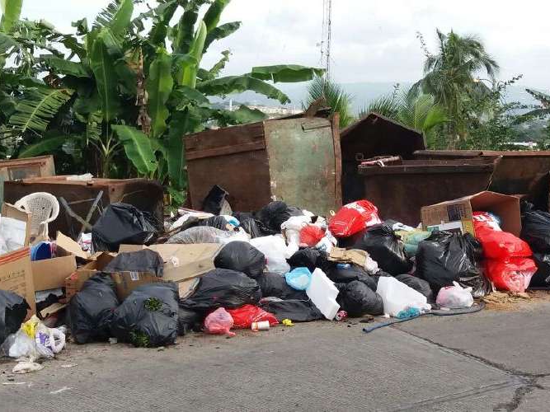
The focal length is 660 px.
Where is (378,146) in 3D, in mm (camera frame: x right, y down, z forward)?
(1411, -818, 9038)

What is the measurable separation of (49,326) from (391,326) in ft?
8.48

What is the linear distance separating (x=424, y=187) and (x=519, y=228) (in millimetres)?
1240

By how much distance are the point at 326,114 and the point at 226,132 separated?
4.29 feet

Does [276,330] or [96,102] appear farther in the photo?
[96,102]

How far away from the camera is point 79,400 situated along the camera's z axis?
11.6 ft

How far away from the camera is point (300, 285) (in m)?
5.50

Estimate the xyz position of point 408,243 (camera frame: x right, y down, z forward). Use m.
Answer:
(1.32, 0.37, 6.51)

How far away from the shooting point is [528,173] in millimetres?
7420

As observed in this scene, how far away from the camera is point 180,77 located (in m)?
10.1

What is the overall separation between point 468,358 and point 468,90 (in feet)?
72.9

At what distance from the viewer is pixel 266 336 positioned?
4.82 meters

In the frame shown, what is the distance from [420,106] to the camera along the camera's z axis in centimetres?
1306

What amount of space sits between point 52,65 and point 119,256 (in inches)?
210

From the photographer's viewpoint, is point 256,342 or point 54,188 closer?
point 256,342

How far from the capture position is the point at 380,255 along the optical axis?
238 inches

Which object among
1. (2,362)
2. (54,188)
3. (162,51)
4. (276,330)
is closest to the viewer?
(2,362)

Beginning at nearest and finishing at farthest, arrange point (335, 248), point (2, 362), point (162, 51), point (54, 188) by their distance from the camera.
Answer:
point (2, 362) → point (335, 248) → point (54, 188) → point (162, 51)

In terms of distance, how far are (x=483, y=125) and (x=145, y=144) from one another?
900cm

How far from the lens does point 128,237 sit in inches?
239

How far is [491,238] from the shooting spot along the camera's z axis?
6.19 meters

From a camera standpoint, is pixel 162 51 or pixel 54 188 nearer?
pixel 54 188

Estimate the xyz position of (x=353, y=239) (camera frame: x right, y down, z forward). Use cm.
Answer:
(78, 33, 660)
